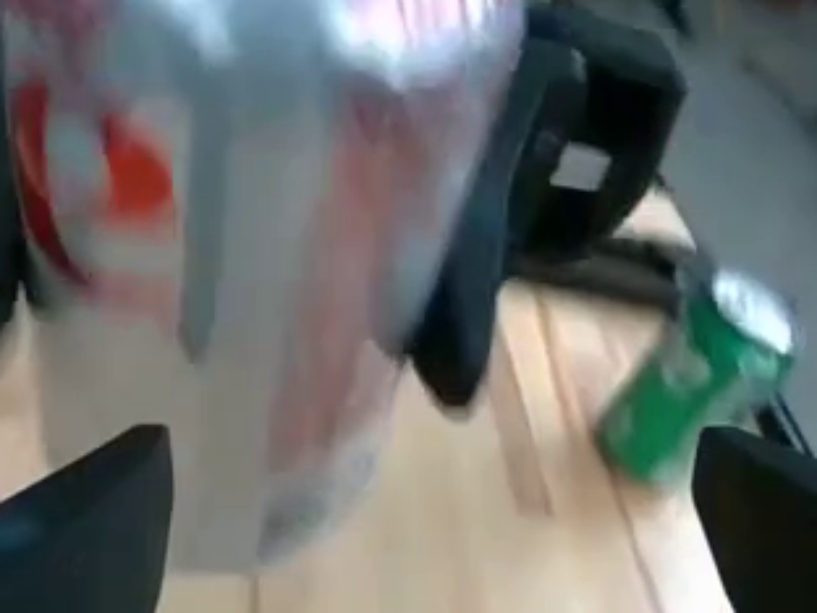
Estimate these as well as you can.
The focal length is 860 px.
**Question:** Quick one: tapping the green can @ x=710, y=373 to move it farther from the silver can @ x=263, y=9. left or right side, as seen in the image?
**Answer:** left

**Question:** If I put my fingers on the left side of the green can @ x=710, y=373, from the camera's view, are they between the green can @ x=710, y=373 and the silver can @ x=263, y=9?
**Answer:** yes

